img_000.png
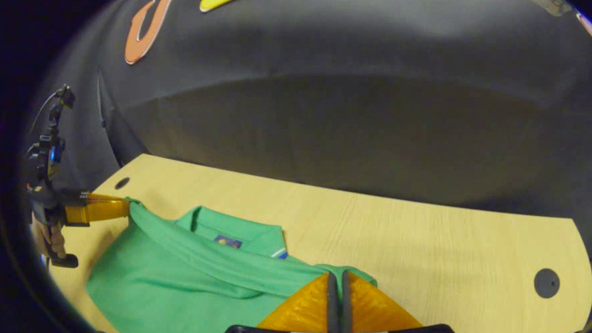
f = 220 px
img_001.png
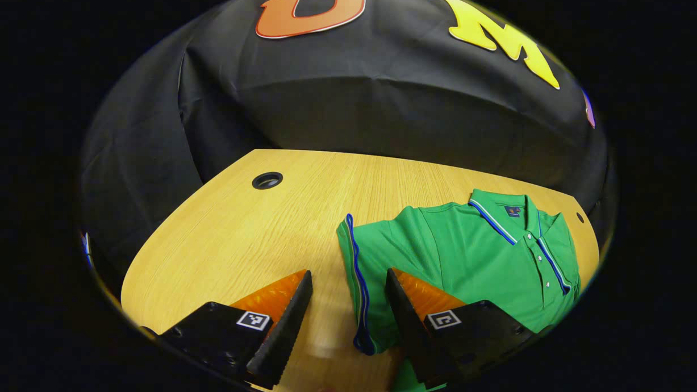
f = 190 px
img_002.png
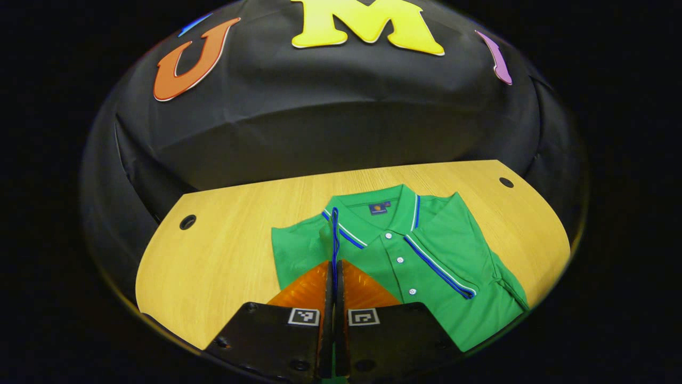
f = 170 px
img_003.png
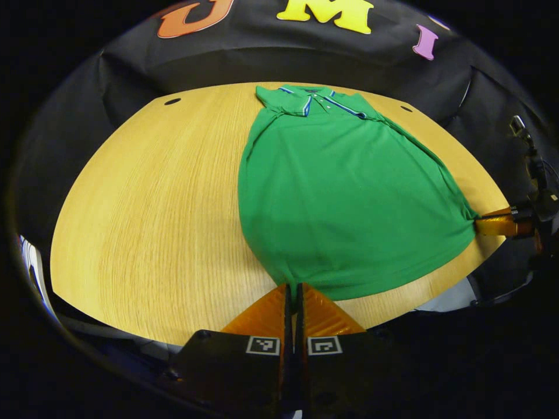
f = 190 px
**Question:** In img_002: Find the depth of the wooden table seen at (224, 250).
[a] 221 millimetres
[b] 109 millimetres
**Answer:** [a]

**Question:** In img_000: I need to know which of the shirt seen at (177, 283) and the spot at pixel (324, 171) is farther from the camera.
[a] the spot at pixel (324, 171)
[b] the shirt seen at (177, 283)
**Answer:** [a]

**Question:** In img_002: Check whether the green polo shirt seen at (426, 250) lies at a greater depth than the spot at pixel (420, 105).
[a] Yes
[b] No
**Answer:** [b]

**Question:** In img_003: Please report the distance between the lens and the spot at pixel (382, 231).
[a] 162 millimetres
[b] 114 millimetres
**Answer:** [a]

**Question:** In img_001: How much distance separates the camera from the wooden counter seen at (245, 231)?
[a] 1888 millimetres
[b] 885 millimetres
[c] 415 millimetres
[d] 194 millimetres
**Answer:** [d]

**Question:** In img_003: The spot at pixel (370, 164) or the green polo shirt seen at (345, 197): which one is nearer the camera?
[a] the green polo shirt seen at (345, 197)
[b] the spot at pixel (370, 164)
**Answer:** [a]

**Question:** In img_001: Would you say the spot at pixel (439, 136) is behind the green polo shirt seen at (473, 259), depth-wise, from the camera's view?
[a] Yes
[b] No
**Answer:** [a]

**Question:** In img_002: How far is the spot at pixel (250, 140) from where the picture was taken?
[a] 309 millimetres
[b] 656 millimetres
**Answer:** [a]

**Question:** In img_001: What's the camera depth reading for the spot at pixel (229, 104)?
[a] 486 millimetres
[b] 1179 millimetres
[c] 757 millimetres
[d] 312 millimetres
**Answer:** [d]

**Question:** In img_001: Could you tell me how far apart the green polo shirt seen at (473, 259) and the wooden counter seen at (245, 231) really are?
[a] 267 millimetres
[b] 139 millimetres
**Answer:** [a]

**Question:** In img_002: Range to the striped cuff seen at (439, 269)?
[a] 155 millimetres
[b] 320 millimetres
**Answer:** [a]

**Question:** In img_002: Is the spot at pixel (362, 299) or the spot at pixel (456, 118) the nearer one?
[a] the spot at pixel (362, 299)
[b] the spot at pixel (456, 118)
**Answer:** [a]

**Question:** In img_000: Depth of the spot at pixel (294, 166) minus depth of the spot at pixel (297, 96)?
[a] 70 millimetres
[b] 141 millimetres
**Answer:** [a]

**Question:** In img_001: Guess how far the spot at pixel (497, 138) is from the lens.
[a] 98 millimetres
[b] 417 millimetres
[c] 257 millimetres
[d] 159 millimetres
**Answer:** [c]

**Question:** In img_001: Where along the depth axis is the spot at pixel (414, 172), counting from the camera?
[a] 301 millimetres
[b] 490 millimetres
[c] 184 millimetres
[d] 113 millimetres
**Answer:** [a]

